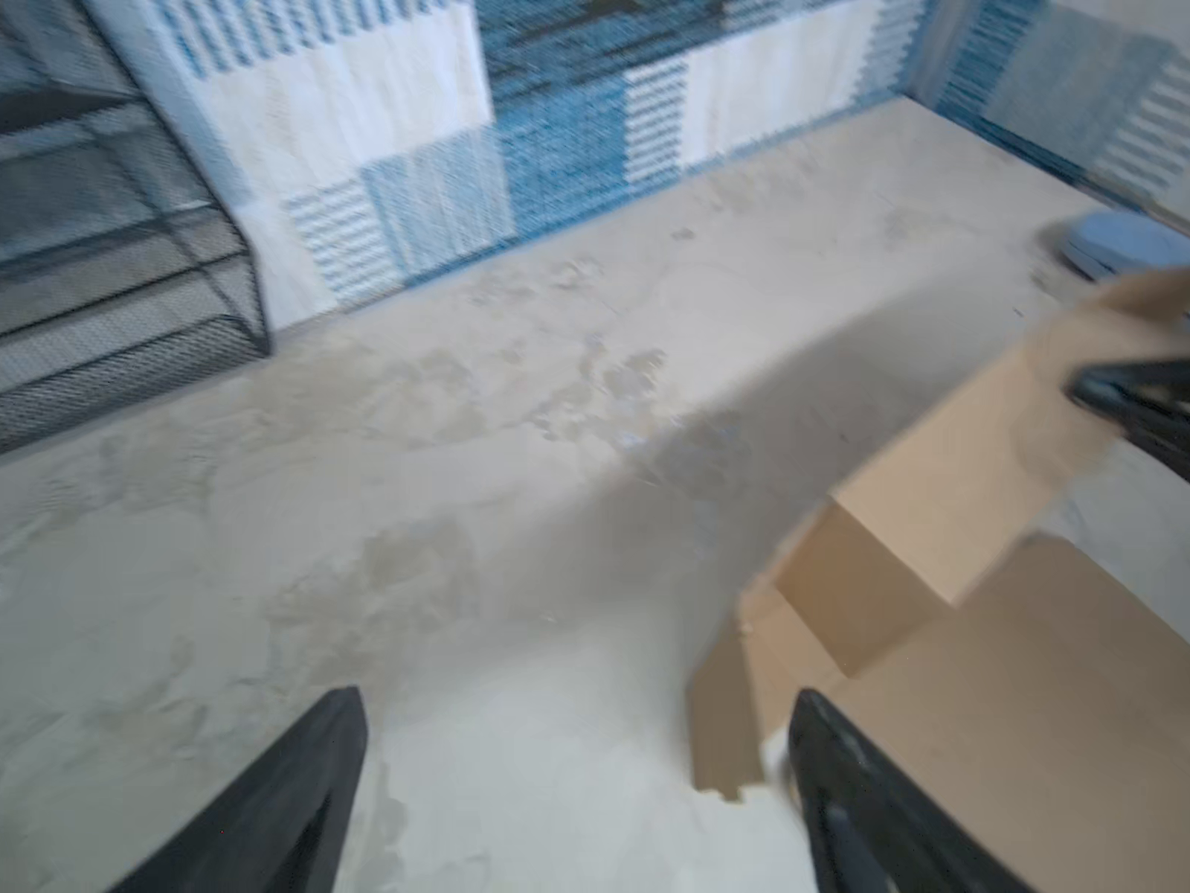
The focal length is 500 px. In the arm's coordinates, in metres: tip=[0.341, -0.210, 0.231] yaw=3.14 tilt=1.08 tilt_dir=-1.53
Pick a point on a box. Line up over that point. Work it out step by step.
Box: pixel (913, 528)
Spot straight below the gripper: (598, 777)
Gap right in the picture ~ 0.120 m
Gap up in the picture ~ 0.063 m
Picture right, in the arm's axes = (cos(yaw), sin(yaw)) = (cos(3.14), sin(3.14)) = (-1.000, 0.002)
Picture up, in the arm's axes = (-sin(yaw), cos(yaw)) = (-0.002, -1.000)
Move = gap right * picture right + gap up * picture up = 0.120 * (-1.000, 0.002) + 0.063 * (-0.002, -1.000) = (-0.120, -0.063) m
Goal = tip + move = (0.341, -0.210) + (-0.120, -0.063) = (0.221, -0.273) m
Distance to move = sqrt((-0.120)**2 + (-0.063)**2) = 0.136 m
Lined up before moving (within 0.02 m)? 0.136 >= 0.02, so no
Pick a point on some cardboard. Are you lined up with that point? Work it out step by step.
Cardboard: pixel (1047, 708)
Spot straight below the gripper: (598, 777)
Gap right in the picture ~ 0.251 m
Gap up in the picture ~ 0.027 m
Picture right, in the arm's axes = (cos(yaw), sin(yaw)) = (cos(3.14), sin(3.14)) = (-1.000, 0.002)
Picture up, in the arm's axes = (-sin(yaw), cos(yaw)) = (-0.002, -1.000)
Move = gap right * picture right + gap up * picture up = 0.251 * (-1.000, 0.002) + 0.027 * (-0.002, -1.000) = (-0.251, -0.026) m
Goal = tip + move = (0.341, -0.210) + (-0.251, -0.026) = (0.090, -0.236) m
Distance to move = sqrt((-0.251)**2 + (-0.026)**2) = 0.252 m
Lined up (within 0.02 m)? 0.252 >= 0.02, so no
